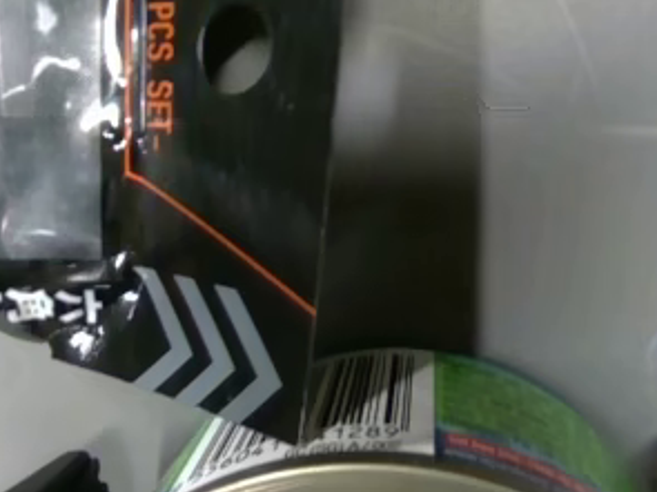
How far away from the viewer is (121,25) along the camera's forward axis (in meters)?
0.087

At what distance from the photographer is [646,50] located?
8.8 centimetres

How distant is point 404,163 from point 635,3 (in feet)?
0.117

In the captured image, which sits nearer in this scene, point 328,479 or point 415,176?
point 328,479

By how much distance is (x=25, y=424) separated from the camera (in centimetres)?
11.4

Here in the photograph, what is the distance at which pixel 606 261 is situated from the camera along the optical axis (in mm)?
95

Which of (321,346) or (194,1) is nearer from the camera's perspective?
(194,1)

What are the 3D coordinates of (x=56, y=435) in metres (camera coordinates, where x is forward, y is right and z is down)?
(0.114, -0.041, 0.029)

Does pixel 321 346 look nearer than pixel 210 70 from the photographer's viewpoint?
No

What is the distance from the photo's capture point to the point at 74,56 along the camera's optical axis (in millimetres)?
90

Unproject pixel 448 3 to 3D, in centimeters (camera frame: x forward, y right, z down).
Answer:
(9.0, 1.5, -3.1)

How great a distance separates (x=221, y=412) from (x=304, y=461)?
0.042 feet

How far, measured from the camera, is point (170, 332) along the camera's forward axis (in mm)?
87

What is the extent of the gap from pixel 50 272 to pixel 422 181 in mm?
49

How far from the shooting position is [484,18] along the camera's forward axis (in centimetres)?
9.0

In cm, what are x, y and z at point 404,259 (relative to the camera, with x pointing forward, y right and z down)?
(10.0, 1.1, 0.2)

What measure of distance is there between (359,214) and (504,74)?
2.7 cm

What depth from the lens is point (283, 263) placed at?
7.9 cm

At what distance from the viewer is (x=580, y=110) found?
0.091 m

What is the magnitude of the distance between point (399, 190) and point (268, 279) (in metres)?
0.026

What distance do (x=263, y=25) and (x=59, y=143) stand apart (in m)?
0.030
